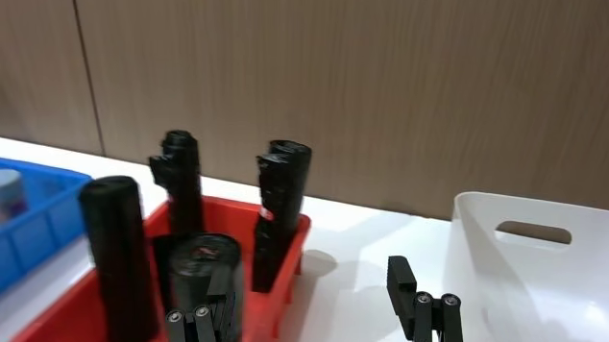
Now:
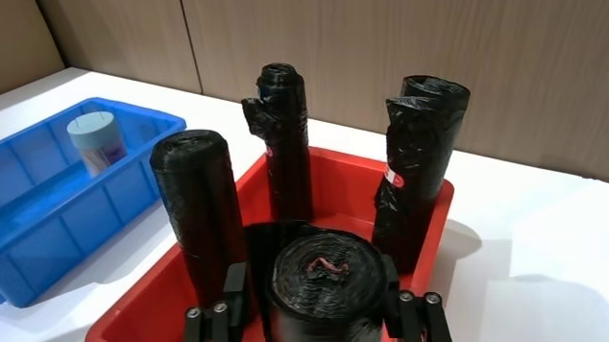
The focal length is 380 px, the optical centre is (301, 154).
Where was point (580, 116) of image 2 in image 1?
[403, 170]
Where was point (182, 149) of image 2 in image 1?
[104, 188]
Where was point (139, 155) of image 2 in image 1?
[45, 207]
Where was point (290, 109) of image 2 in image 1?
[187, 164]
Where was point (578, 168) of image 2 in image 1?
[409, 209]
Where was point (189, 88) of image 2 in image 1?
[90, 151]
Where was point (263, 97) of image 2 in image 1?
[166, 155]
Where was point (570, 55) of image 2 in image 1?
[390, 127]
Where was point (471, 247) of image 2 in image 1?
[329, 268]
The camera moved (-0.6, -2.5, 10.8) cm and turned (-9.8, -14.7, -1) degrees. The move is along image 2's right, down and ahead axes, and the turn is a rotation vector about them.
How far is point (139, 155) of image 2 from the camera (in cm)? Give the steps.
Same point in image 1: (45, 207)
Lens distortion: small
With the camera's turn undone = (45, 207) rotated by (9.8, 14.7, 1) degrees = (169, 136)
Shift in x = 169 - 139 = 30 px
Pixels from centre = 169 - 301 = -132 px
Depth = (focal length * move right - pixels from centre * move ahead) / shift = (380 * (-0.6) - (-132) * 10.8) / 30 = (-228 - (-1425.6)) / 30 = 1197.6 / 30 = 39.9 cm
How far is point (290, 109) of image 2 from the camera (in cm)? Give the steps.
Same point in image 1: (187, 164)
Lens distortion: small
With the camera's turn undone = (187, 164) rotated by (9.8, 14.7, 1) degrees = (288, 98)
Shift in y = 98 - 109 = -11 px
Pixels from centre = 98 - 154 = -56 px
Depth = (focal length * move down - pixels from centre * move ahead) / shift = (380 * (-2.5) - (-56) * 10.8) / (-11) = (-950 - (-604.8)) / (-11) = -345.2 / (-11) = 31.4 cm
